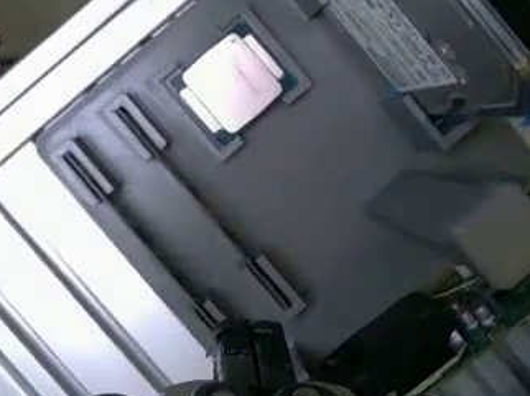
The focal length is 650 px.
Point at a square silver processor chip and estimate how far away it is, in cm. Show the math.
Location: (232, 82)
Edges: (198, 114), (267, 53)
Span in the image = √((267 − 198)² + (114 − 53)²) = 92 px
True span ≈ 4.8 cm
Depth = focal length × true span ÷ span in the image = 650 × 4.8 ÷ 92 = 33.9 cm
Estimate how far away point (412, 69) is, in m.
0.290
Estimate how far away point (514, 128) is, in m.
0.357
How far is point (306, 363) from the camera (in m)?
0.348
